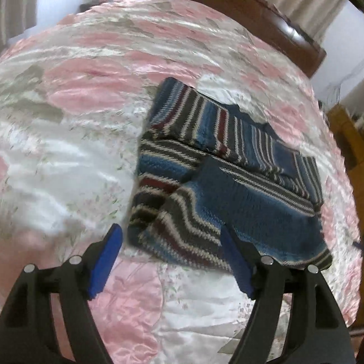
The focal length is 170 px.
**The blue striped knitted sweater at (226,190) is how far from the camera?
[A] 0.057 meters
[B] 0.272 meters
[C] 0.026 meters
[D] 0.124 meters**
B

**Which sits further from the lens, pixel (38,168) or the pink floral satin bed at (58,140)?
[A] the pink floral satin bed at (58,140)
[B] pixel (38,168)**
A

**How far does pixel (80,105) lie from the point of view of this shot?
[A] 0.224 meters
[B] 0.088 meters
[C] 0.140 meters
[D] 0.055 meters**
A

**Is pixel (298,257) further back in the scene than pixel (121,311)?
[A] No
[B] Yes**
B

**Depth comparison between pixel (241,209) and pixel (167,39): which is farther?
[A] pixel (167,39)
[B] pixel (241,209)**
A

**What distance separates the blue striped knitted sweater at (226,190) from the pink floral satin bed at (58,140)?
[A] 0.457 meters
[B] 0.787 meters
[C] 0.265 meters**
C

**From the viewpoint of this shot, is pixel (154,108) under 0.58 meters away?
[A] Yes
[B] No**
A

